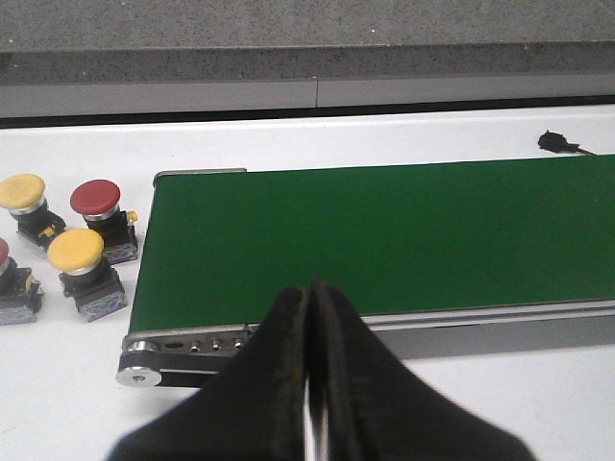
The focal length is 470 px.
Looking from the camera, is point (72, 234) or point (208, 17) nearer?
point (72, 234)

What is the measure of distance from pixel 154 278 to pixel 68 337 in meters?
0.105

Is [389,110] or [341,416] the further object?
[389,110]

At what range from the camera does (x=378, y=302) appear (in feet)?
1.071

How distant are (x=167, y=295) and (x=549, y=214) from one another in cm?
30.2

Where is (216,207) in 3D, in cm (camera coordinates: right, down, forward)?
(-7.5, -0.1, 38.4)

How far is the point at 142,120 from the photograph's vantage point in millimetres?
570

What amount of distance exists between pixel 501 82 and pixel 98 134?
48.3cm

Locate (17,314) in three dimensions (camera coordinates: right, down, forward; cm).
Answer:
(-22.8, 8.3, 37.3)

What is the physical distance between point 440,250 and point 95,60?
0.403 m

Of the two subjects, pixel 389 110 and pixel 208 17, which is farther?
pixel 389 110

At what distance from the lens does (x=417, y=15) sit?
1.858 feet

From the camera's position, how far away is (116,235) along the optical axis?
1.341 feet

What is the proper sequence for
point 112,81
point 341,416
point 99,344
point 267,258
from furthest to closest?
point 112,81 > point 99,344 > point 267,258 > point 341,416

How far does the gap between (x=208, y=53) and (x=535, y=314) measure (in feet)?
1.312

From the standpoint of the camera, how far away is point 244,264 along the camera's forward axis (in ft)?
1.136

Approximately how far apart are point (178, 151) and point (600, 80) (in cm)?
51.9

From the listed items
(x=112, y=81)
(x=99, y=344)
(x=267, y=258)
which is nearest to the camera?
(x=267, y=258)

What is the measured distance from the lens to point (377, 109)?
1.946 ft

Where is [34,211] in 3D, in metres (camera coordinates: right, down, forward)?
(-0.226, 0.002, 0.391)

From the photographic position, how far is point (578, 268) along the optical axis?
0.349 meters

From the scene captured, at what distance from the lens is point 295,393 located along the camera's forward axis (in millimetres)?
73

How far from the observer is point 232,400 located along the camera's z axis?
0.068 meters
